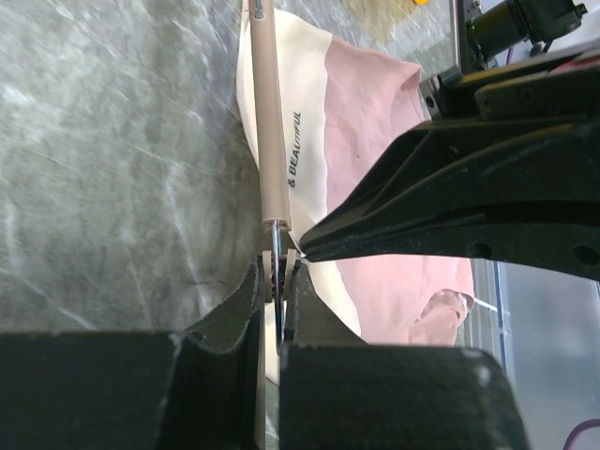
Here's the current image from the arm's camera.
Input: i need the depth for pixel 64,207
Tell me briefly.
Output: The camera sees pixel 64,207 at a depth of 16.0 centimetres.
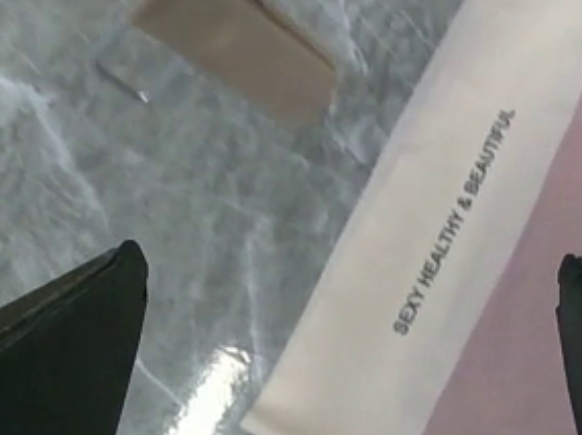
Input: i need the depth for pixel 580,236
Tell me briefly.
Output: The camera sees pixel 580,236 at a depth of 39.0 centimetres.
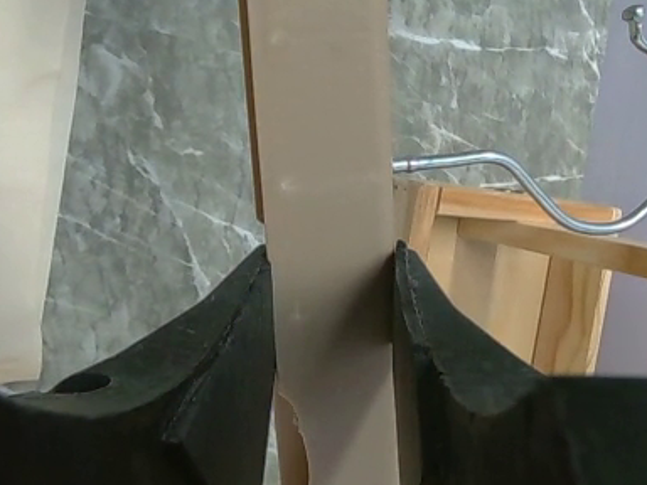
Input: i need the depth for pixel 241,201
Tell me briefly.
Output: The camera sees pixel 241,201 at a depth of 34.3 centimetres.
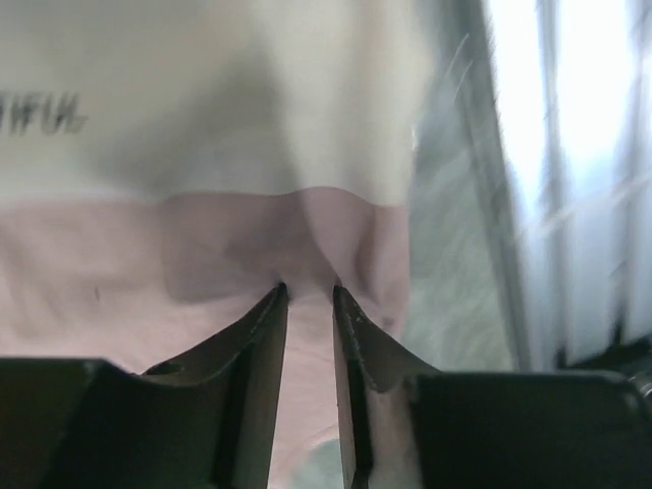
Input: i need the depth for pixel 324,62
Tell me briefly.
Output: The camera sees pixel 324,62 at a depth of 10.4 centimetres.
